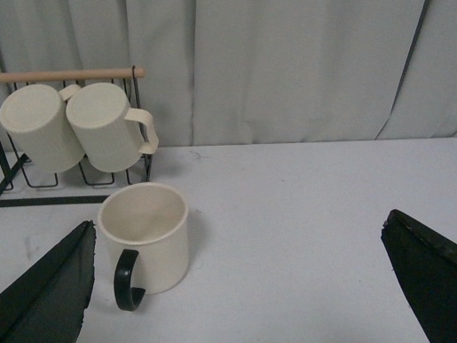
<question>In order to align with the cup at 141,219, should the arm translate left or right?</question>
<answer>left</answer>
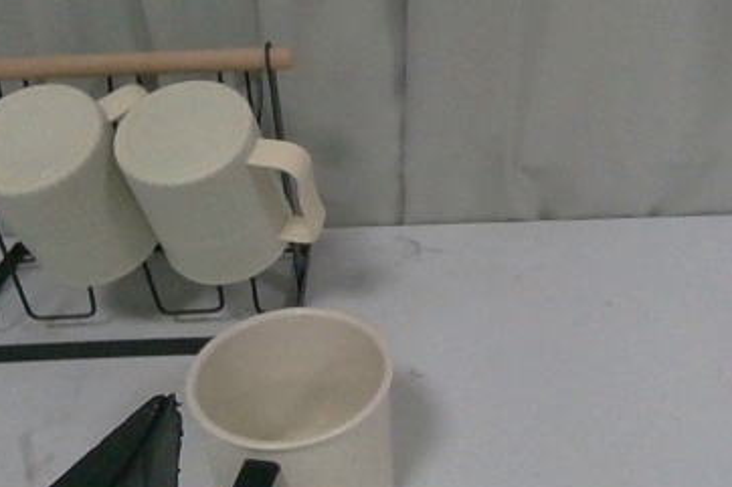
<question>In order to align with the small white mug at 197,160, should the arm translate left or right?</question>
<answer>left</answer>
